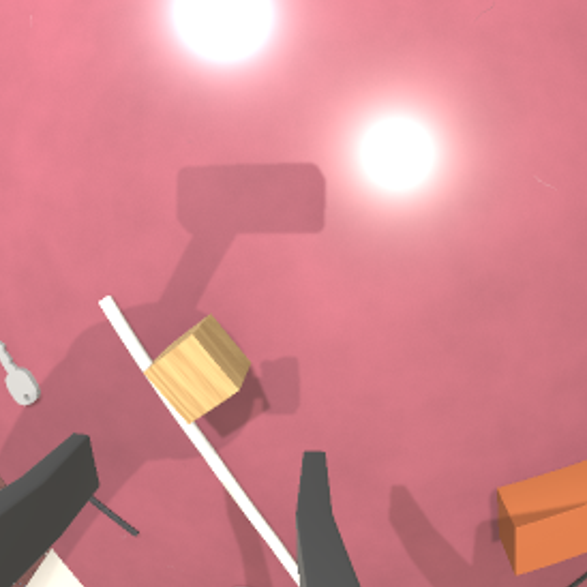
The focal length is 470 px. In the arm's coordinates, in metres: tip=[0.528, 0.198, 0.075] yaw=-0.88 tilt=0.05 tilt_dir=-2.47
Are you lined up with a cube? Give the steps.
Cube: pixel (200, 369)
Spot straight below the gripper: (247, 355)
Error right in the image: about -0.013 m
Error up in the image: about 0.005 m (as if seen from straight overhead; perspective puts the point's pixel below the landing spot)
Image right, in the arm's axes = (cos(yaw), sin(yaw)) = (cos(-0.88), sin(-0.88)) = (0.637, -0.771)
Image up, in the arm's axes = (-sin(yaw), cos(yaw)) = (0.771, 0.637)
Move = error right * image right + error up * image up = -0.013 * (0.637, -0.771) + 0.005 * (0.771, 0.637) = (-0.004, 0.013) m
New position = tip + move = (0.528, 0.198) + (-0.004, 0.013) = (0.524, 0.211) m
Length of the move = sqrt((-0.004)^2 + 0.013^2) = 0.014 m
Lined up (within 0.02 m)? 0.014 < 0.02, so yes
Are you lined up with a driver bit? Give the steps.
Driver bit: pixel (114, 517)
Spot straight below the gripper: (247, 355)
Error right in the image: about -0.087 m
Error up in the image: about -0.106 m
Image right, in the arm's axes = (cos(yaw), sin(yaw)) = (cos(-0.88), sin(-0.88)) = (0.637, -0.771)
Image up, in the arm's axes = (-sin(yaw), cos(yaw)) = (0.771, 0.637)
Move = error right * image right + error up * image up = -0.087 * (0.637, -0.771) + (-0.106) * (0.771, 0.637) = (-0.137, 0.000) m
New position = tip + move = (0.528, 0.198) + (-0.137, 0.000) = (0.391, 0.198) m
Length of the move = sqrt((-0.137)^2 + 0.000^2) = 0.137 m
Lined up (within 0.02 m)? 0.137 >= 0.02, so no
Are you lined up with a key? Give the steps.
Key: pixel (18, 378)
Spot straight below the gripper: (247, 355)
Error right in the image: about -0.129 m
Error up in the image: about -0.018 m
Image right, in the arm's axes = (cos(yaw), sin(yaw)) = (cos(-0.88), sin(-0.88)) = (0.637, -0.771)
Image up, in the arm's axes = (-sin(yaw), cos(yaw)) = (0.771, 0.637)
Move = error right * image right + error up * image up = -0.129 * (0.637, -0.771) + (-0.018) * (0.771, 0.637) = (-0.096, 0.088) m
New position = tip + move = (0.528, 0.198) + (-0.096, 0.088) = (0.432, 0.286) m
Length of the move = sqrt((-0.096)^2 + 0.088^2) = 0.130 m
Lined up (within 0.02 m)? 0.130 >= 0.02, so no
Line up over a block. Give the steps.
Block: pixel (573, 510)
Spot straight below the gripper: (247, 355)
Error right in the image: about 0.159 m
Error up in the image: about -0.072 m
Image right, in the arm's axes = (cos(yaw), sin(yaw)) = (cos(-0.88), sin(-0.88)) = (0.637, -0.771)
Image up, in the arm's axes = (-sin(yaw), cos(yaw)) = (0.771, 0.637)
Move = error right * image right + error up * image up = 0.159 * (0.637, -0.771) + (-0.072) * (0.771, 0.637) = (0.046, -0.168) m
New position = tip + move = (0.528, 0.198) + (0.046, -0.168) = (0.574, 0.030) m
Length of the move = sqrt(0.046^2 + (-0.168)^2) = 0.174 m
Lined up before moving (within 0.02 m)? 0.174 >= 0.02, so no
